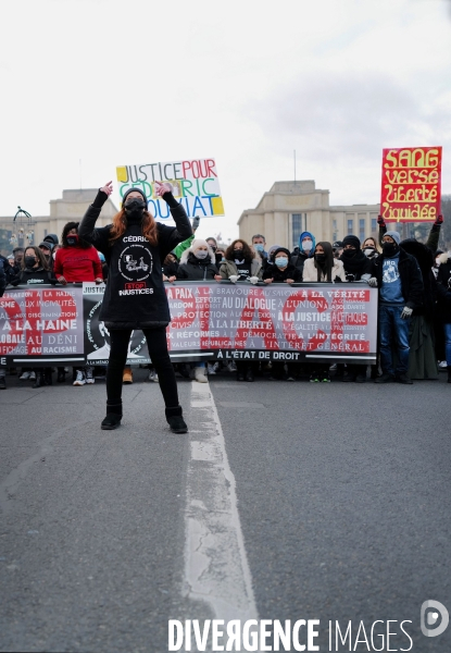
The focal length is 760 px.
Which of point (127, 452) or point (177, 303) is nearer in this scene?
point (127, 452)

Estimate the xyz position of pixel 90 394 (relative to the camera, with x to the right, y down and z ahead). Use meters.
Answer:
(-1.55, 0.78, 8.72)

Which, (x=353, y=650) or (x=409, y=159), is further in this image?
(x=409, y=159)

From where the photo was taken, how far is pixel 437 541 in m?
3.46

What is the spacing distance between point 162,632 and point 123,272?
3895mm

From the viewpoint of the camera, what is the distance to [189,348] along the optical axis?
33.5 ft

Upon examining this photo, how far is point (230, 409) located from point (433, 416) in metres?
1.90

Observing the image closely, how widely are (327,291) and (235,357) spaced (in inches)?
61.8

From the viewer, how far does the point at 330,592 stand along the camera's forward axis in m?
2.87

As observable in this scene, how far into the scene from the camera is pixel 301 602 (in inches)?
109

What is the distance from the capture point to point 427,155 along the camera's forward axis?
1412 cm

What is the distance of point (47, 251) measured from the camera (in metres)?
13.0

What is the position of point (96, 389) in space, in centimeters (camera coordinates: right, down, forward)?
(-158, 77, 929)

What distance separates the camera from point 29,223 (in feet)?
146

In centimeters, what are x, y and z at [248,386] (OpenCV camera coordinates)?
(28, 75, 939)

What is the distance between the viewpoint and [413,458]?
5176mm

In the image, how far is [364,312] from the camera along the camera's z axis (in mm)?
10391

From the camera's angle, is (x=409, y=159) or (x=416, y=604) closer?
(x=416, y=604)

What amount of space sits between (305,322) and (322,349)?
432 mm

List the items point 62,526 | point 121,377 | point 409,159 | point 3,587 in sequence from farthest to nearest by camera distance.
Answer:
point 409,159
point 121,377
point 62,526
point 3,587

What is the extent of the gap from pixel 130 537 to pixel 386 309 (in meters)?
7.45

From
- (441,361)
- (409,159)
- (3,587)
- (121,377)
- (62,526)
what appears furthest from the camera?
(409,159)

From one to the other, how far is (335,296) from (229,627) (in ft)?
26.6
